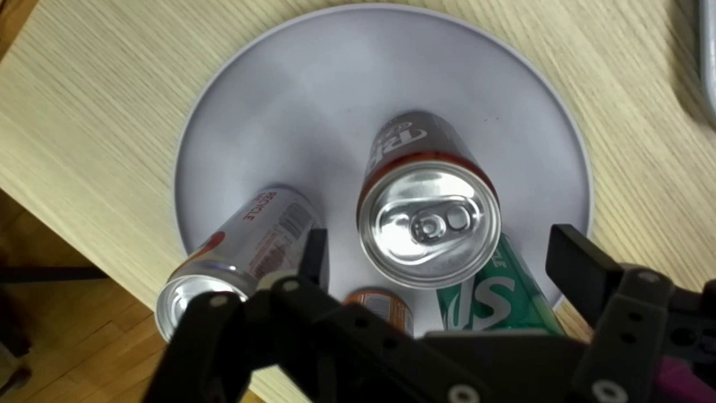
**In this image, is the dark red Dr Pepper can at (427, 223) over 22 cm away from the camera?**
nope

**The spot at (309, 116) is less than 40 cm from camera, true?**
yep

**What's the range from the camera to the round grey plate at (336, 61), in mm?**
around 234 mm

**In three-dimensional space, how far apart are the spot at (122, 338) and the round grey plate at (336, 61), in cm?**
around 144.9 cm

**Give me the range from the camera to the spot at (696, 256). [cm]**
around 26.4 cm

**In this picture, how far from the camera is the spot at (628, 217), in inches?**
around 10.2 in

